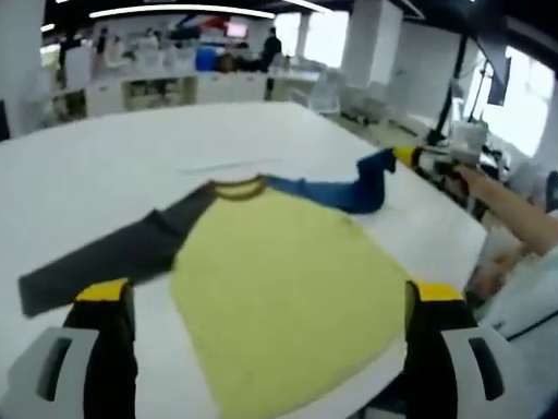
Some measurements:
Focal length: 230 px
How far does the T-shirt at 275,279 sit from the blue sleeve at 340,192 in mm? Answer in a sentence.

The straight-line distance between the blue sleeve at 340,192 and the T-shirt at 275,279 is 303 millimeters.

Tell me the distance between the white table at 73,170 and the spot at pixel 98,232. [mm] Answer in a sentence.

The distance from the white table at 73,170 to the spot at pixel 98,232 is 295 millimeters.

The T-shirt at 275,279 or the white table at 73,170: which one is nearer the camera? Answer in a sentence.

Weighing the T-shirt at 275,279 against the white table at 73,170 for camera distance, the nearer is the T-shirt.

What's farther from the viewpoint: the spot at pixel 315,179 or the spot at pixel 282,334? Answer in a sentence.

Between the spot at pixel 315,179 and the spot at pixel 282,334, the object deeper in the scene is the spot at pixel 315,179.

the depth at the dark grey sleeve at 95,263 in mm? Answer in a sentence.

The dark grey sleeve at 95,263 is at a depth of 279 millimeters.

Depth-wise, which is further back, the spot at pixel 98,232 or the blue sleeve at 340,192? Answer in a sentence.

Checking the spot at pixel 98,232 against the blue sleeve at 340,192, the farther from the camera turns out to be the blue sleeve at 340,192.

The spot at pixel 291,96 is it farther from camera than the spot at pixel 146,100? (Y/N)

N

Depth reading at the spot at pixel 211,88 in mm? Answer in a sentence.

The distance from the camera to the spot at pixel 211,88 is 2085 millimeters.

